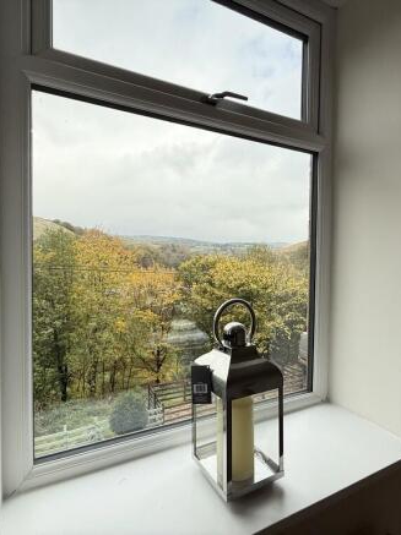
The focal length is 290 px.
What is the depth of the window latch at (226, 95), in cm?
95.1
